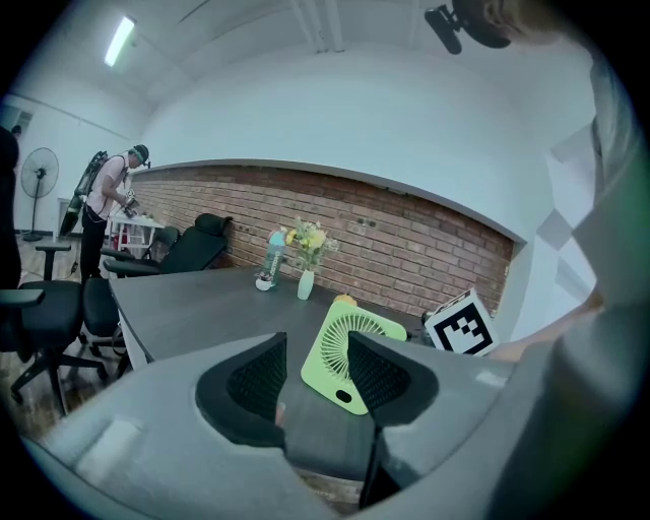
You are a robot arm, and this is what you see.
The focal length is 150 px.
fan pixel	x=330, y=350
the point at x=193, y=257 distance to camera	0.80 m
